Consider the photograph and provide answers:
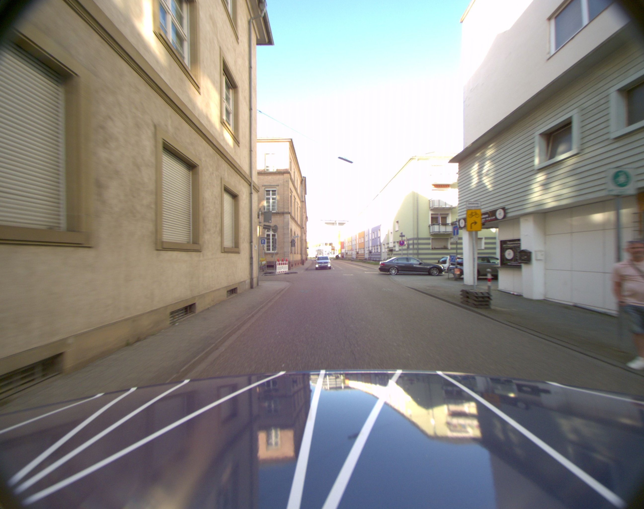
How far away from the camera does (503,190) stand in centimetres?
859

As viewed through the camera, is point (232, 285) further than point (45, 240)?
Yes

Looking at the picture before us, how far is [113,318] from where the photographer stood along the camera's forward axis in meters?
3.51

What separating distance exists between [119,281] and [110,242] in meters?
0.64

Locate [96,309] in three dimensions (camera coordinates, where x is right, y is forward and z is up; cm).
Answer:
(-326, 325, -75)

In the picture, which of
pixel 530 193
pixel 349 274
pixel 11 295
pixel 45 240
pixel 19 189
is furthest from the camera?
pixel 349 274

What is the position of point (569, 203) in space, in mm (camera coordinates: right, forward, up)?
(6839, 6271, 1481)

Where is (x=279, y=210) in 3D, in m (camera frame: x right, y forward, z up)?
(-4.50, 23.44, 4.78)

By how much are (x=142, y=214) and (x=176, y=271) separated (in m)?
1.45

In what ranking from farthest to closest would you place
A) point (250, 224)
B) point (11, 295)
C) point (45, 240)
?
point (250, 224)
point (45, 240)
point (11, 295)

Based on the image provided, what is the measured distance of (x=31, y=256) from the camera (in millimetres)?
2480

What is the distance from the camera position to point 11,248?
2322mm

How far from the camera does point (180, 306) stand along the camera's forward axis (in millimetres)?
5163

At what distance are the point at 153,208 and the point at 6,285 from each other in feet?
7.74

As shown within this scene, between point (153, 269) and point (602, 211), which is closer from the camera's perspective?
point (153, 269)

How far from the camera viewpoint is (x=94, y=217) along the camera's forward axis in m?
3.23

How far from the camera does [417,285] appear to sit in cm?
1199

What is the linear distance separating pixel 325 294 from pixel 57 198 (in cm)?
789

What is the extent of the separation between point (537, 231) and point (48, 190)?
11637 mm

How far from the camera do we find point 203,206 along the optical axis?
20.3ft

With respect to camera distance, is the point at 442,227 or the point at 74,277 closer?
the point at 74,277

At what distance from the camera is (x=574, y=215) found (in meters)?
6.74

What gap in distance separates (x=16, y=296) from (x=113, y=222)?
4.86 feet
